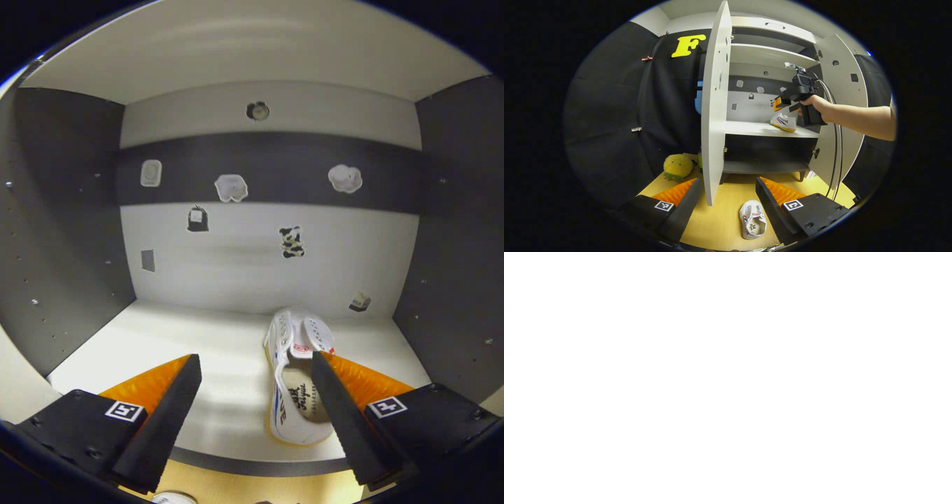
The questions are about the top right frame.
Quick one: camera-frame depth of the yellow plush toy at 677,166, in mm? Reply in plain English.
The z-distance from the camera to the yellow plush toy at 677,166 is 495 mm.
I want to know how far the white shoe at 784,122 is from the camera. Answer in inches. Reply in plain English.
Relative to the camera, the white shoe at 784,122 sits at a depth of 19.4 in.
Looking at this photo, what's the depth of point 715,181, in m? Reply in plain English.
The camera sees point 715,181 at a depth of 0.276 m.
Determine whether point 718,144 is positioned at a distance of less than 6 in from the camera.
Nope
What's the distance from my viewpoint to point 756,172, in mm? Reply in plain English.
The estimated depth of point 756,172 from the camera is 442 mm.
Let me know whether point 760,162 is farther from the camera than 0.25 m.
Yep
